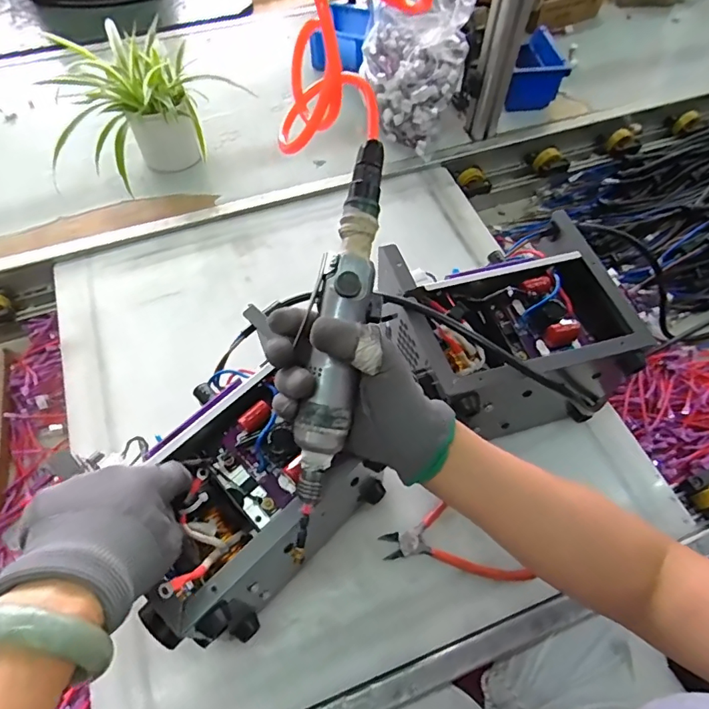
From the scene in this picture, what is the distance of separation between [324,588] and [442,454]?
21.8 centimetres

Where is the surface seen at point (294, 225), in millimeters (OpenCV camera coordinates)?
(-87, -184, 701)

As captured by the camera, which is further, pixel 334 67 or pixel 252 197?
pixel 252 197

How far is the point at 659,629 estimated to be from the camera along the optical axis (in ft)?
1.085

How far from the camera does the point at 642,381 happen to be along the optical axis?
613 millimetres

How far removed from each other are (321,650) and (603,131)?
891mm

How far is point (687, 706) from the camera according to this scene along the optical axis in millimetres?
261

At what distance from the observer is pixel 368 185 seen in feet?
1.189

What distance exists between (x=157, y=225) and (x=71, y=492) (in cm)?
50.6

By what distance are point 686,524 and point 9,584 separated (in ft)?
1.915

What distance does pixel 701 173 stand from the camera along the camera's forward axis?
2.650 feet

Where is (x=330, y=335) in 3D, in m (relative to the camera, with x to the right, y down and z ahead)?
(-0.016, -0.013, 0.324)

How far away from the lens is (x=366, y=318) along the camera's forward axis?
356mm

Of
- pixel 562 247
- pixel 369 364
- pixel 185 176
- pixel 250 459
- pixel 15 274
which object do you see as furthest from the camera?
pixel 185 176

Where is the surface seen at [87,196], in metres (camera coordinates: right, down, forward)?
(-0.390, -0.231, 0.714)

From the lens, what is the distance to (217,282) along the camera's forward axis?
0.655 meters

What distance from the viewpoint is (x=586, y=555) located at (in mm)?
344

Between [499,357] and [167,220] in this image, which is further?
[167,220]

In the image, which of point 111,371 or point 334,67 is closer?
point 334,67

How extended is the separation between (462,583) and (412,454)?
197 mm

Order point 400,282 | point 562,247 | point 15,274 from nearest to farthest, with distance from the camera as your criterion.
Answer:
point 400,282, point 562,247, point 15,274

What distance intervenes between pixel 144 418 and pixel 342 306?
341 mm

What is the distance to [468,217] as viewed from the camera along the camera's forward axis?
0.714 m
